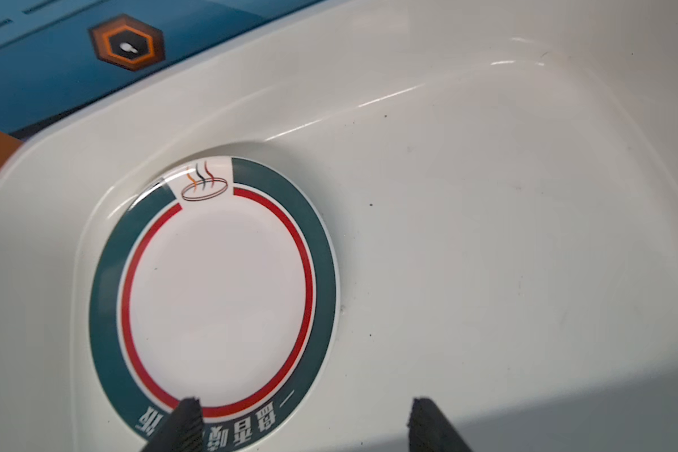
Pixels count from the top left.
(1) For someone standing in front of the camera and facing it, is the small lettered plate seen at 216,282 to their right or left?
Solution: right
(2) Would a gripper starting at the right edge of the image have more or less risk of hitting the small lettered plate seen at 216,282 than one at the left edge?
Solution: less
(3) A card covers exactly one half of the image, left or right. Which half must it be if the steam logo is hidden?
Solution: left
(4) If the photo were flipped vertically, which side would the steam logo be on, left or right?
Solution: left
